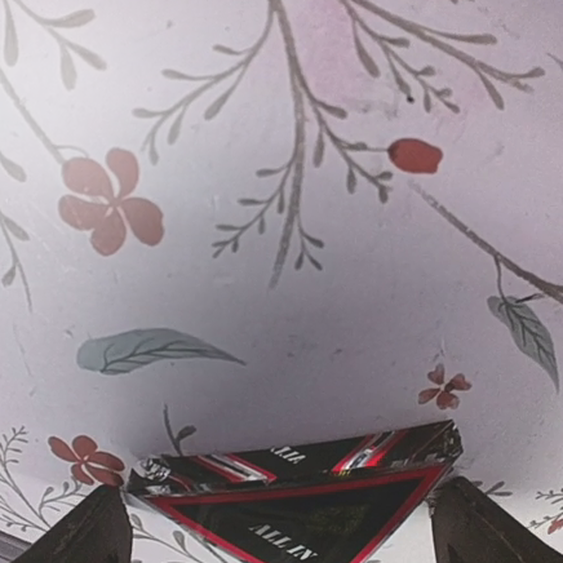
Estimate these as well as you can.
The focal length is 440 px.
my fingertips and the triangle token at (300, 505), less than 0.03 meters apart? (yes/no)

yes

